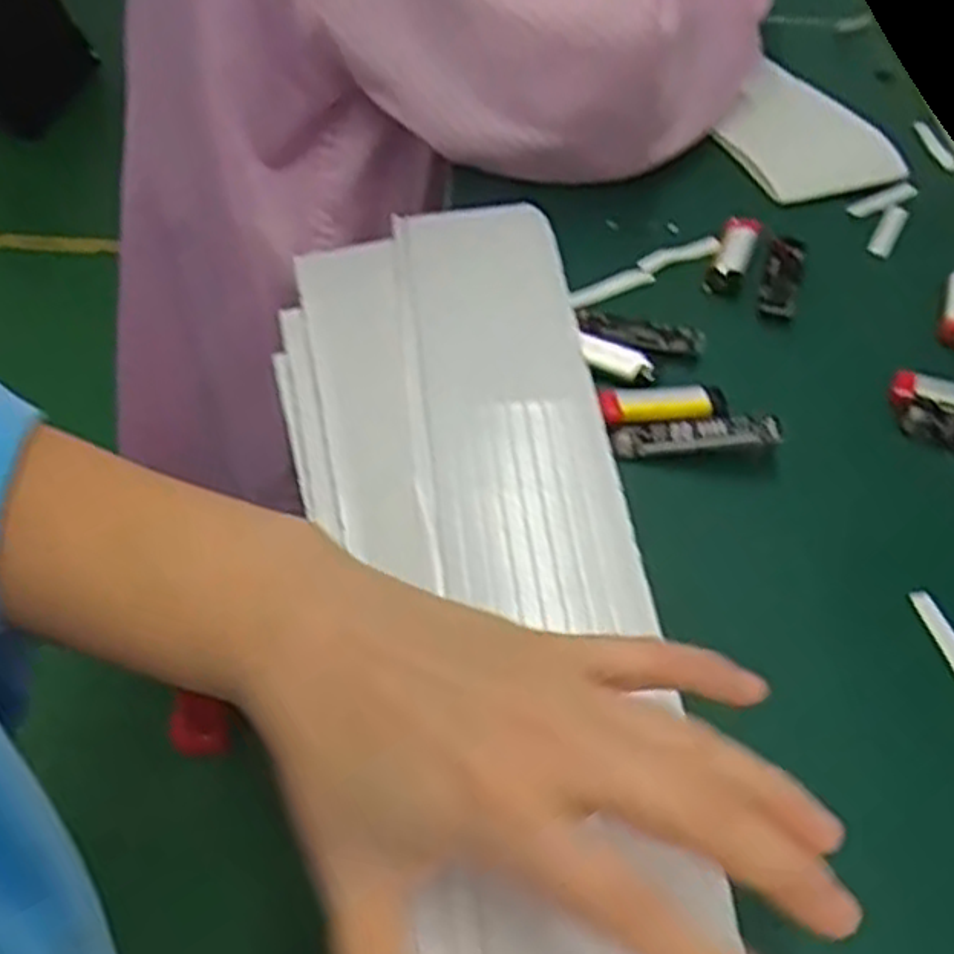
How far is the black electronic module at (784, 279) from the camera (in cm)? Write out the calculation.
Opposite edges: (789, 237), (774, 320)
Physical span: about 4.2 cm
Span in the image = sqrt((789 - 774)^2 + (320 - 237)^2) = 84 px
Focal length: about 960 px
Depth = focal length * physical span / span in the image = 960 * 4.2 / 84 = 48.0 cm
